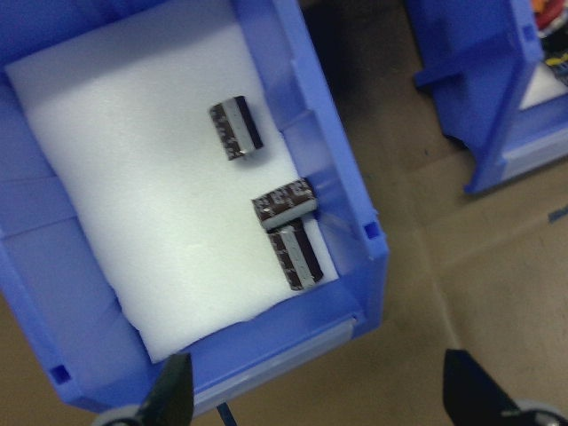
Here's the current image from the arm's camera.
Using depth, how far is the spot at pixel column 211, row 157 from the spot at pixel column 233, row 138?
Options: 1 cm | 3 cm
3 cm
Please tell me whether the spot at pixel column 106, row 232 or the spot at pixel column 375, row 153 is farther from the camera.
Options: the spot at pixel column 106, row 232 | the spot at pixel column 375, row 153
the spot at pixel column 375, row 153
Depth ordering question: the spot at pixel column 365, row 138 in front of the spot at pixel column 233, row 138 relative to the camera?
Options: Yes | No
No
